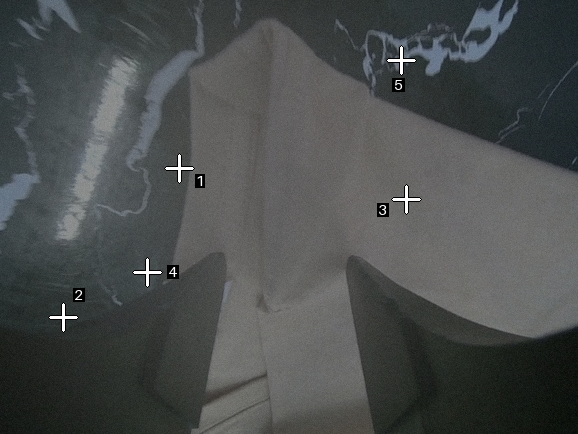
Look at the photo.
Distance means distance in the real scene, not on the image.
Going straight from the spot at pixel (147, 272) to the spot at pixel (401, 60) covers 14 centimeters.
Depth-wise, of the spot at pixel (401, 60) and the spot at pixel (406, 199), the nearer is the spot at pixel (401, 60).
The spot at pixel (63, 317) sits 15 centimeters from the camera.
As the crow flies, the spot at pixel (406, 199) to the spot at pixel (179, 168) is 10 centimeters.
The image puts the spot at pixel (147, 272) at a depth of 15 centimeters.
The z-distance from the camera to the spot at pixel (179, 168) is 13 centimeters.
